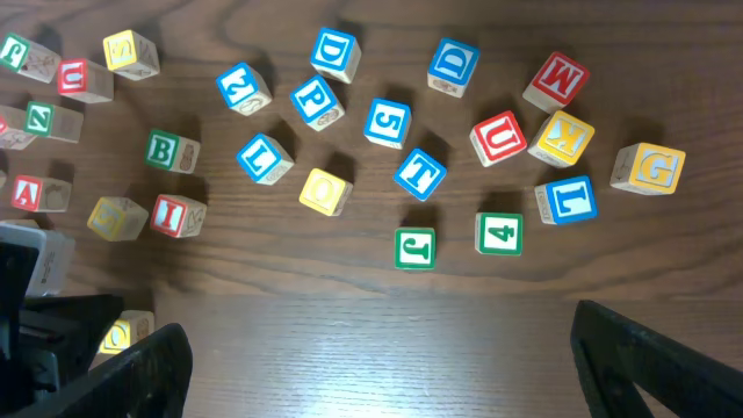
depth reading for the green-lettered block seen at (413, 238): 0.29 metres.
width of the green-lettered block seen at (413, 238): 0.03 metres.
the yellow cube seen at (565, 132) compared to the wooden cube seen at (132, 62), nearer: The yellow cube.
